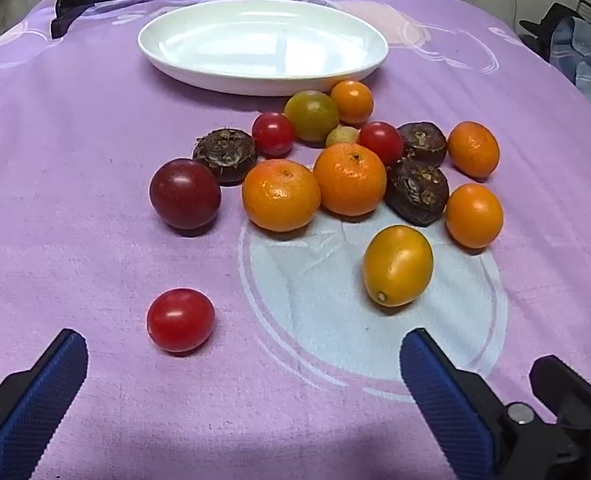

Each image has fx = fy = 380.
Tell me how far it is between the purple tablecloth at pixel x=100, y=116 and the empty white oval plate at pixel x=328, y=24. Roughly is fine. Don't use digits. Twelve inches.
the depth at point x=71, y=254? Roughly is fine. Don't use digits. Seven inches.
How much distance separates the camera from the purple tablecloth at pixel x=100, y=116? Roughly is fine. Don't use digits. Eleven inches.
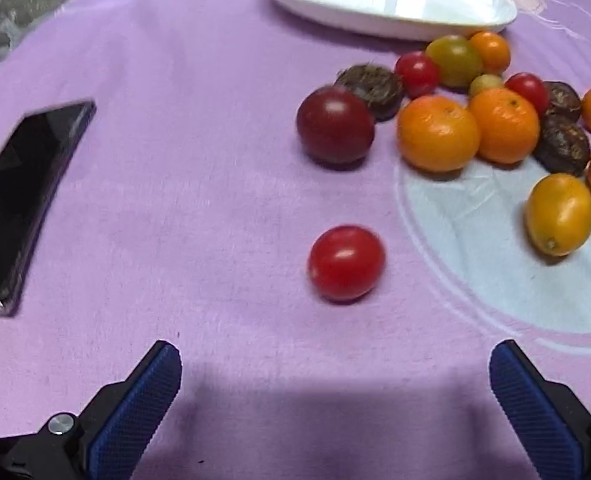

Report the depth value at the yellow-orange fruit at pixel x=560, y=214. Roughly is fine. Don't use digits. Five inches.
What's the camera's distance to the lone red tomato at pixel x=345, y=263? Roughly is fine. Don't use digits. Five inches.
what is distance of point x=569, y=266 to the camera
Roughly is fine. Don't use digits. Six inches.
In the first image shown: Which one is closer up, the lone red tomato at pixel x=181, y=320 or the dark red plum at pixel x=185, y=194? The lone red tomato.
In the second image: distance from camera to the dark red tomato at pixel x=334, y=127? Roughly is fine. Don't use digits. Seven inches.
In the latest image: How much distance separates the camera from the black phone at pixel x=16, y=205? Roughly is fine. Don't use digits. Seven inches.
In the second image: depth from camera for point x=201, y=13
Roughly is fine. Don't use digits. Twelve inches.
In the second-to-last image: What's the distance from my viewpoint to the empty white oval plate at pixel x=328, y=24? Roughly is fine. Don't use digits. Sixteen inches.
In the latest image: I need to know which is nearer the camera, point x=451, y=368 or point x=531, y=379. Point x=531, y=379.
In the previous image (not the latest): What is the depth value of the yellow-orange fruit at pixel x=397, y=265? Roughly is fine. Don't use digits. Seven inches.
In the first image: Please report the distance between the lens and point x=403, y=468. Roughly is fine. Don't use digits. Five inches.
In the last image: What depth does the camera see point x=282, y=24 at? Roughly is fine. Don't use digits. Eleven inches.
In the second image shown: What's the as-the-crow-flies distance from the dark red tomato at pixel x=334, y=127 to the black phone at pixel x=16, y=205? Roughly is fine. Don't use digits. Seven inches.
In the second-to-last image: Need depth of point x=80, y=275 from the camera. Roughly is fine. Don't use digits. Seven inches.
